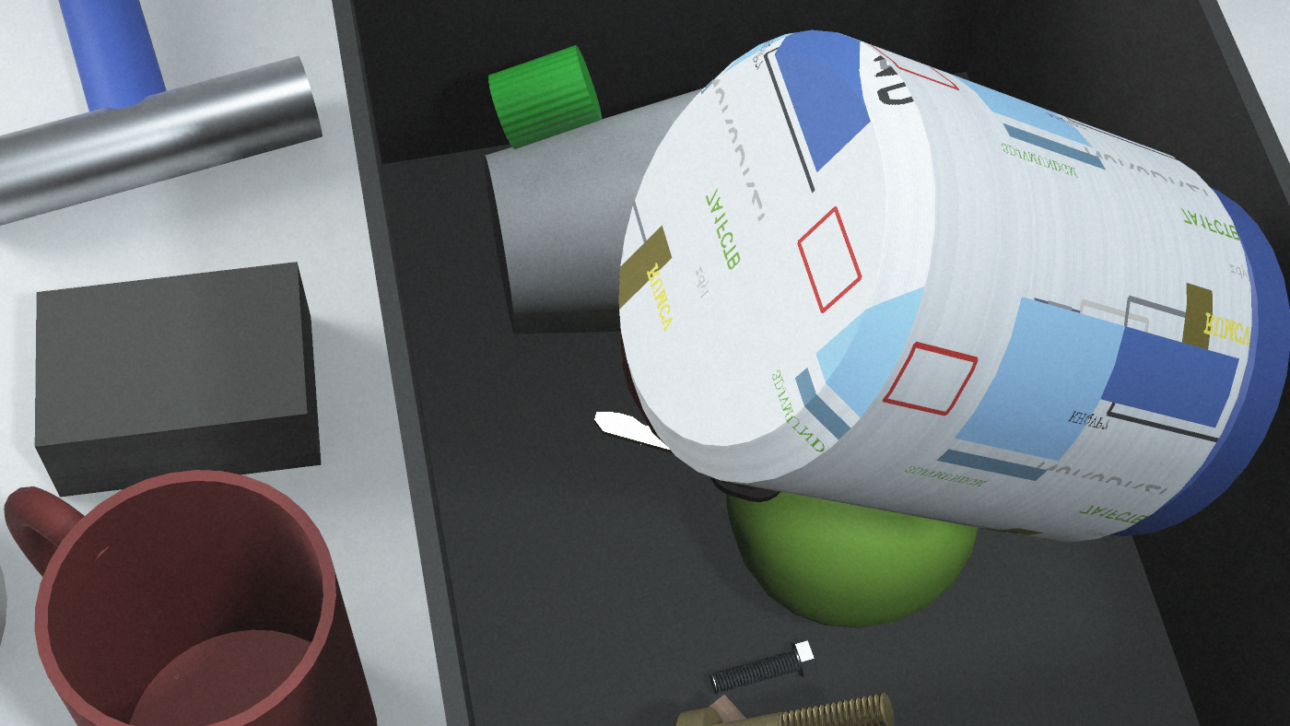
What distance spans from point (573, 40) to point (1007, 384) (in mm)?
290

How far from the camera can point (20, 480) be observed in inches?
24.30

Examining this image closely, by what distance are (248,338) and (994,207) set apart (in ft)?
0.956

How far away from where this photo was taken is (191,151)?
2.158ft

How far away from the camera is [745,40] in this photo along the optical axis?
657mm

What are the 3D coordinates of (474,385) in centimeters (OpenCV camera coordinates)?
(-5.0, 0.7, 63.0)

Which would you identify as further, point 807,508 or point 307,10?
point 307,10

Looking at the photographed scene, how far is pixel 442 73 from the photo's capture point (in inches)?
25.28

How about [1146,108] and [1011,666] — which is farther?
[1011,666]

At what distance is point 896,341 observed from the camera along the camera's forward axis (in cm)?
36.6

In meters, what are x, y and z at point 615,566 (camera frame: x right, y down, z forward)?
(-0.008, 0.057, 0.599)

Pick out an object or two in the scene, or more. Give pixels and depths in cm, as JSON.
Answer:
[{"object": "jar", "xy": [944, 301], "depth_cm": 36.8}, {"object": "mug", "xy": [191, 606], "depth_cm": 56.7}]

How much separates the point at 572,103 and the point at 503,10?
5.2 centimetres

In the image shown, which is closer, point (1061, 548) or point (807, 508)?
point (807, 508)

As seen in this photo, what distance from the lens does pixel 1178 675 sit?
22.87 inches

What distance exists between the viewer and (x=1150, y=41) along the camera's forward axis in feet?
1.720

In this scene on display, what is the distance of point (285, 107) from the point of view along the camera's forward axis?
661mm

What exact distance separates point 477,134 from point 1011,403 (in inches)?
12.52
